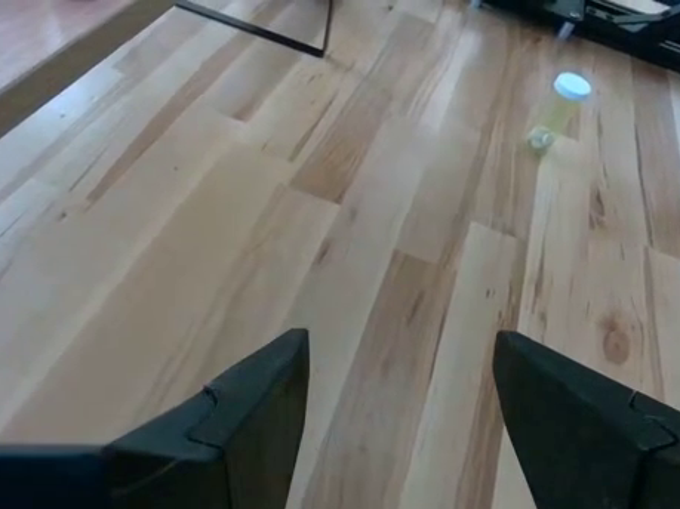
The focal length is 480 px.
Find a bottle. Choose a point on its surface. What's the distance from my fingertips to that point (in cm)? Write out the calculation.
Where the fingertips would meet: pixel (412, 354), depth ≈ 11.0 cm
Bottle: pixel (574, 88), depth ≈ 35.1 cm
Ahead = object depth - fingertip depth = 35.1 - 11.0 = 24.1 cm
Right of the fingertips ≈ 14.2 cm
Down from the fingertips ≈ -15.4 cm
Distance = √(ahead² + right² + down²) = √(24.1² + 14.2² + (-15.4)²) = 31.9 cm
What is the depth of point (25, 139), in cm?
30.2
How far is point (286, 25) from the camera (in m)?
0.435
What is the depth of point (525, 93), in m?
0.447
